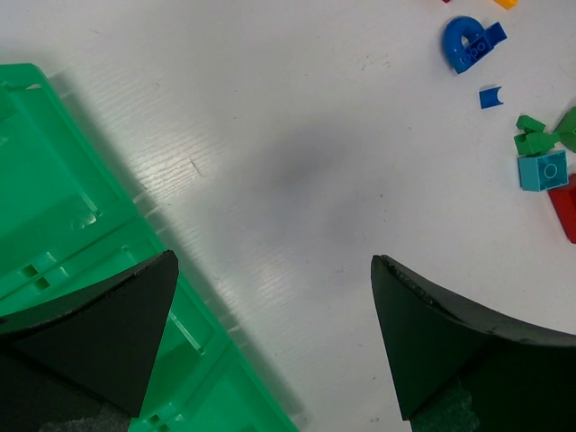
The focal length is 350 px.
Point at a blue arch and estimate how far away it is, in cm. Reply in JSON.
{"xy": [463, 43], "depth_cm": 30.5}
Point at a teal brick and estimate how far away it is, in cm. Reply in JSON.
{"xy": [544, 169], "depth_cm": 31.5}
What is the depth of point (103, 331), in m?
0.092
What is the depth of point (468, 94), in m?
0.315
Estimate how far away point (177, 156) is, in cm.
28.1
